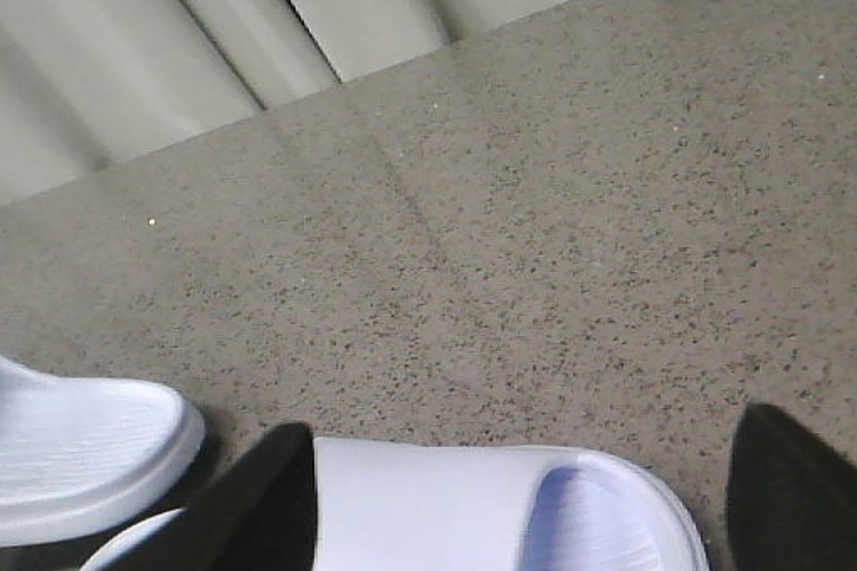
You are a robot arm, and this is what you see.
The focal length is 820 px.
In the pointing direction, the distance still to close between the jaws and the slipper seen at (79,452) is 211 mm.
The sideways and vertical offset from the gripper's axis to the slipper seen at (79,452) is 192 mm left and 139 mm down.
